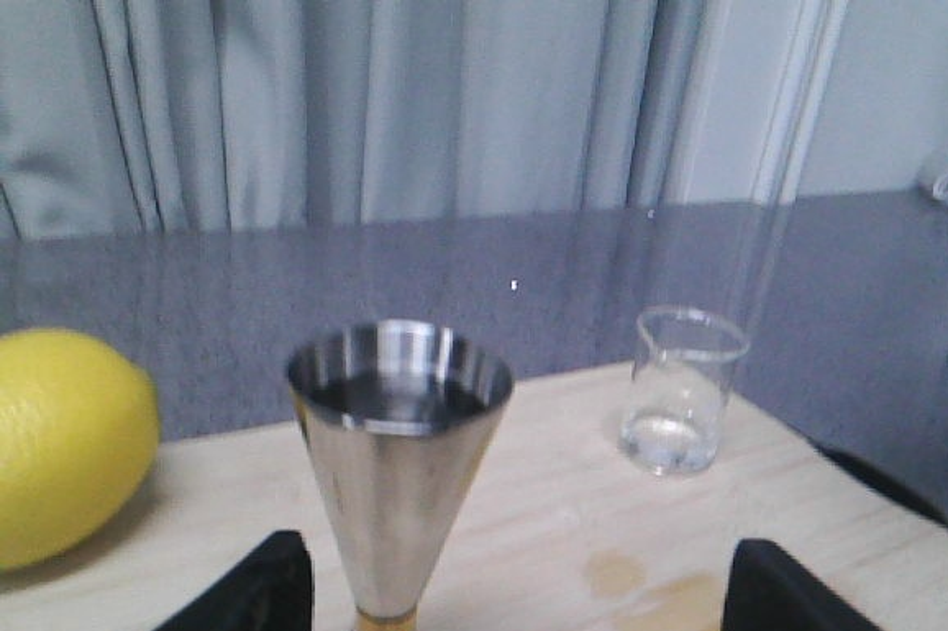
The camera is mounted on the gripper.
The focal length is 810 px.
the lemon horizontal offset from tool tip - 13.6 cm left
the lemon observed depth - 25.2 cm
